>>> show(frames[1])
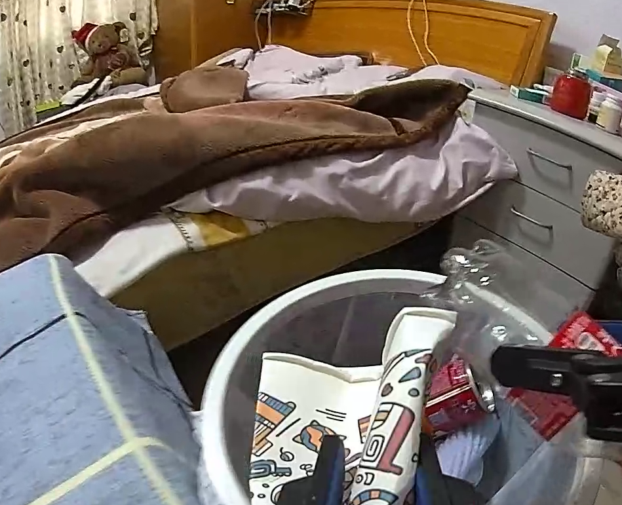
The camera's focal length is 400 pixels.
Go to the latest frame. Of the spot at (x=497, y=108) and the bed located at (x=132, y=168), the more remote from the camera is the spot at (x=497, y=108).
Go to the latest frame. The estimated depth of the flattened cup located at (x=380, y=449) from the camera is 10 cm.
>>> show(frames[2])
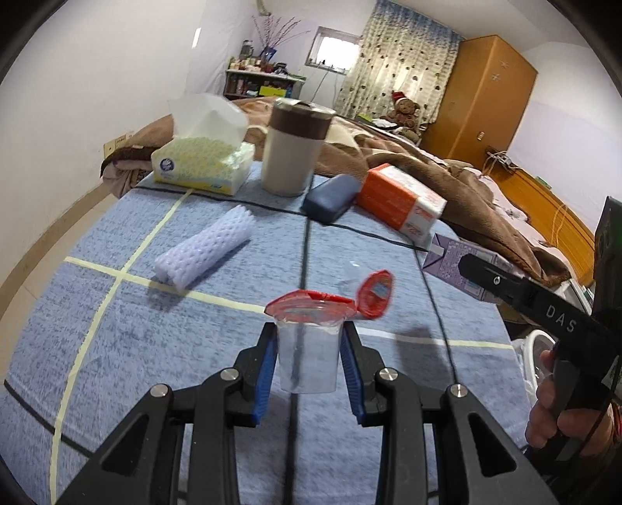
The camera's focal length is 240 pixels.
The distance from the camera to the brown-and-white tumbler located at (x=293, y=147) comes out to 28 cm.
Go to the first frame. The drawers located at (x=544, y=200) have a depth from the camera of 70 cm.
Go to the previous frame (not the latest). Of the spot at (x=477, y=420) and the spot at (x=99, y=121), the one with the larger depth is the spot at (x=99, y=121).
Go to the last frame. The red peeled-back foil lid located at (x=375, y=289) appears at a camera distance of 21 cm.
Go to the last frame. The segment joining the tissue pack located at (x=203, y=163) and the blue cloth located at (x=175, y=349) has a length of 23 cm.
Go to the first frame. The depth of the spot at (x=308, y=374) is 13 cm.
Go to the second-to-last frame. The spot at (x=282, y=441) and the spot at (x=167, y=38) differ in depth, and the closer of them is the spot at (x=282, y=441).
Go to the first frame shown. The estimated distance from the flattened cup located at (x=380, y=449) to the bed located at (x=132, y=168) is 62 cm.
